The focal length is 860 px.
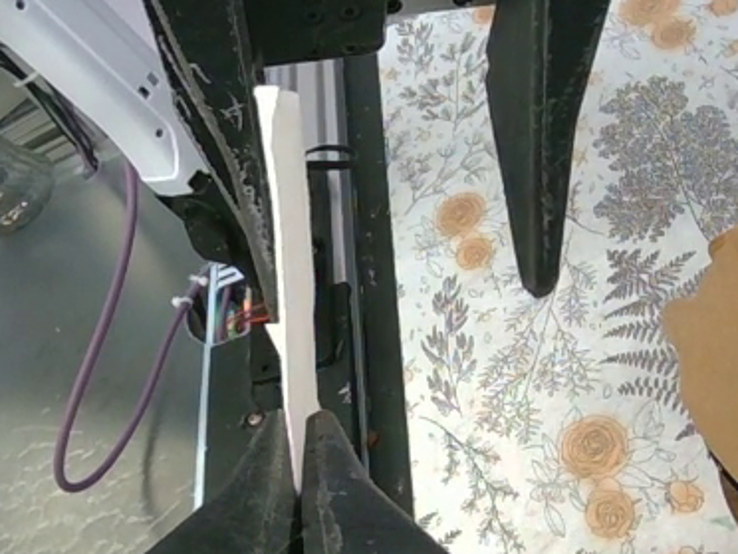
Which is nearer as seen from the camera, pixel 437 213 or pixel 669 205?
pixel 669 205

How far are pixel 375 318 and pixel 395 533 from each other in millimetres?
544

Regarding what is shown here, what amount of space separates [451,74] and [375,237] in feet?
0.56

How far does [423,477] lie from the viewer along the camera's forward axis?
1.773ft

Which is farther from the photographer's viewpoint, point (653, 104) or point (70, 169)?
point (70, 169)

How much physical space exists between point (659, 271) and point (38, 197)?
67.1 cm

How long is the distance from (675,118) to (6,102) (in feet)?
2.37

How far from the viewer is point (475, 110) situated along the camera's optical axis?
70.8 centimetres

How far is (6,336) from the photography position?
831 mm

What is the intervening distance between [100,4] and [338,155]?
10.98 inches

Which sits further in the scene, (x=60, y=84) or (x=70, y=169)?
(x=70, y=169)

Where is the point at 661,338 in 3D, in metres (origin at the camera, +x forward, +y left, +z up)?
(0.524, -0.173, -0.037)

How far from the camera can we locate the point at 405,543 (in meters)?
0.09

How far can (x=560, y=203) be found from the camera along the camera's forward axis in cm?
19.8

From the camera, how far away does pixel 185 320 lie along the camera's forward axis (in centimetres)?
71.9

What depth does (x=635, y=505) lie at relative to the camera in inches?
18.66

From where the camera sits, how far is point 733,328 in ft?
0.93

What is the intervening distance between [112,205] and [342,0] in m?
0.70

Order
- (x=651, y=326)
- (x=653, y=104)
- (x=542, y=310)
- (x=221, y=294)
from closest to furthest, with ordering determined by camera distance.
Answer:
(x=651, y=326)
(x=542, y=310)
(x=653, y=104)
(x=221, y=294)

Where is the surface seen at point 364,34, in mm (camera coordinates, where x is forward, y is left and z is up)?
(230, 2, 64)

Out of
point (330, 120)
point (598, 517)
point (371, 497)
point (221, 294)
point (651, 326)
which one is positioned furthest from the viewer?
point (330, 120)

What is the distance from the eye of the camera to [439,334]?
59.8cm

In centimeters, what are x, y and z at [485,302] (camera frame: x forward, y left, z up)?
(59.6, -7.8, -1.8)
